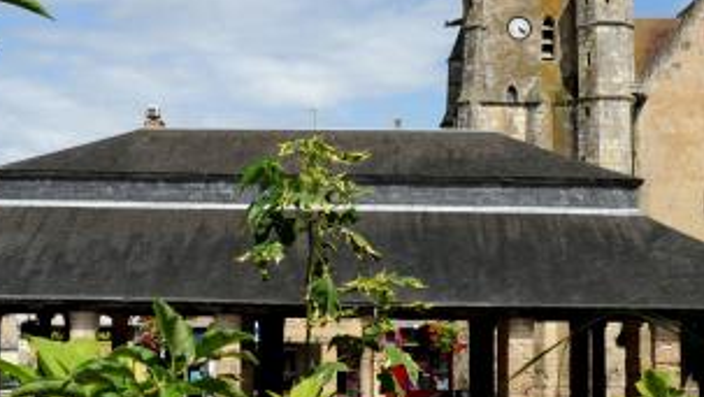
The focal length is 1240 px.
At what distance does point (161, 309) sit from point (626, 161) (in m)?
34.7

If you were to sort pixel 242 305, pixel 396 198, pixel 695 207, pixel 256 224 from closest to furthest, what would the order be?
pixel 256 224
pixel 242 305
pixel 396 198
pixel 695 207

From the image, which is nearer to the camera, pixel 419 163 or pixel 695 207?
pixel 419 163

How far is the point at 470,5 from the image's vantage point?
41.7 meters

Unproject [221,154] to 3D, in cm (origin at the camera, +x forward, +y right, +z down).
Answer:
(2864, -302, -103)

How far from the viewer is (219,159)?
28267mm

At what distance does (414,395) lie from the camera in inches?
1190

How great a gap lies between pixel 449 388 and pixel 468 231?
9160 millimetres

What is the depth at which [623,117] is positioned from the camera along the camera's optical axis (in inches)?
1429

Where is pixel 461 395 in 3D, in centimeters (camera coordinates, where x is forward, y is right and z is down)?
(3323, 291, 525)

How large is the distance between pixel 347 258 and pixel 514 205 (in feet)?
14.5

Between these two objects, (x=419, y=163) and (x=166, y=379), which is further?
(x=419, y=163)

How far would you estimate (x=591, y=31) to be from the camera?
37.3 m

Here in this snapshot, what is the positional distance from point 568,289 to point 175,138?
11.0 metres

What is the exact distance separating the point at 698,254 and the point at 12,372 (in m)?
23.7

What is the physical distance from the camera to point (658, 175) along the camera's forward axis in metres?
36.1

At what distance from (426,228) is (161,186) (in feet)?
19.0

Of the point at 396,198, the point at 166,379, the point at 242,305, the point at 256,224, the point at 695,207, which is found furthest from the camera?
the point at 695,207

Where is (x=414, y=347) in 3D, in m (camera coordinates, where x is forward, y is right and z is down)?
(32.94, 1.66, 3.92)

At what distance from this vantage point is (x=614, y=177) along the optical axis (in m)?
26.9

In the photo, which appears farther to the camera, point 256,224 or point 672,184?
point 672,184

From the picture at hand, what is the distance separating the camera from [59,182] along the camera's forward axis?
26611mm

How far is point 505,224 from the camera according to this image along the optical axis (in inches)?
1037
